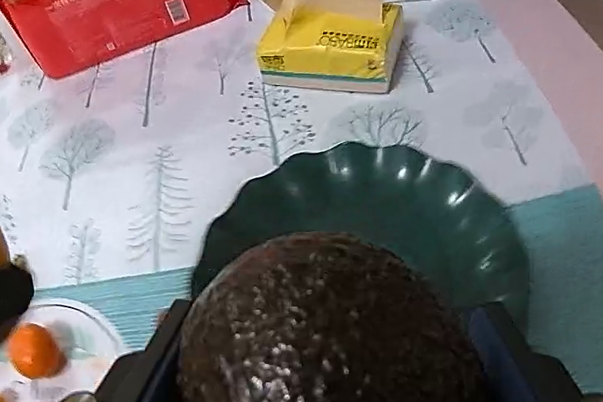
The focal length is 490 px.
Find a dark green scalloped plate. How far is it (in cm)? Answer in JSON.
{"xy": [413, 204], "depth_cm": 37.9}
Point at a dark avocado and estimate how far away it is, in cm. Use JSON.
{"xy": [333, 388], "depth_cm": 7.6}
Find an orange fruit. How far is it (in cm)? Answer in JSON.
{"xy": [33, 352], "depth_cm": 30.7}
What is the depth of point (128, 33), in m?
0.561
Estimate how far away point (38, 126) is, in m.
0.520
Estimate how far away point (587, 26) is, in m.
1.666
